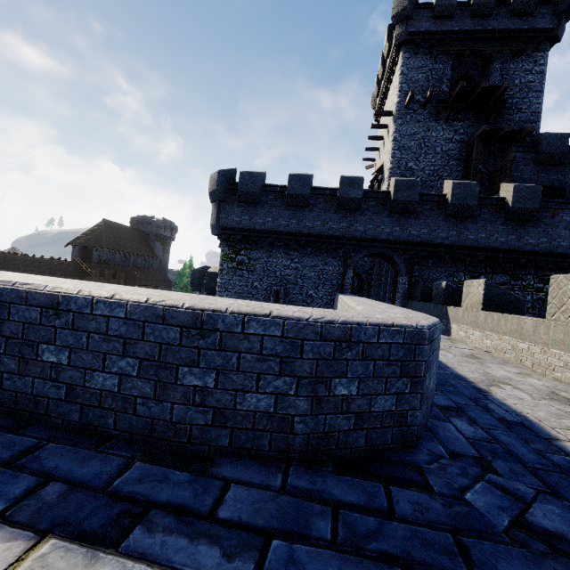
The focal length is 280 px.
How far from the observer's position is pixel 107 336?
80.4 inches

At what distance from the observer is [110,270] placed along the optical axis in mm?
43875

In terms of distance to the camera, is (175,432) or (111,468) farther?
(175,432)

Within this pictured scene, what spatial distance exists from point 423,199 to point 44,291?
17.6 metres

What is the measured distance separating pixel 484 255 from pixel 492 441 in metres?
16.2

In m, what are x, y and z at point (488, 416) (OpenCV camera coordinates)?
(2.26, 1.46, 3.16)

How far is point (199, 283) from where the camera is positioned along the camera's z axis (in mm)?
24562

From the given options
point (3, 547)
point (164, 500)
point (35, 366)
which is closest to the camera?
point (3, 547)

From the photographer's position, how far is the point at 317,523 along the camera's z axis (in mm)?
1485

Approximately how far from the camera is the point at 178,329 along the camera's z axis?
196 cm

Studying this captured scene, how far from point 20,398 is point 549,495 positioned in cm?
382

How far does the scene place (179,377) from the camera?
1.96 meters

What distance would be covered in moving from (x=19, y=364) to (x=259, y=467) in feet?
6.41

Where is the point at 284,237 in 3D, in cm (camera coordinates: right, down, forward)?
(-3, -290, 1734)

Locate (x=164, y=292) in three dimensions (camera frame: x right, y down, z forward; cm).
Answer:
(-115, 7, 271)

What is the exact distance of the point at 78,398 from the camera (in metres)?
2.07

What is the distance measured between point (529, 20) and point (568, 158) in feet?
35.0

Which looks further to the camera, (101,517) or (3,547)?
(101,517)

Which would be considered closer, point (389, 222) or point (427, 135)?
point (389, 222)

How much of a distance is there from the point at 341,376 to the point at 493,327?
753 centimetres

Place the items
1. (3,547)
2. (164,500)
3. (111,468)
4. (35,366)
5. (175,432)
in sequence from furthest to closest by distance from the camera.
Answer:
(35,366) > (175,432) > (111,468) > (164,500) > (3,547)

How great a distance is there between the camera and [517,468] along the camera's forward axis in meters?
2.21

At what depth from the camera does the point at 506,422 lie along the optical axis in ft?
10.2
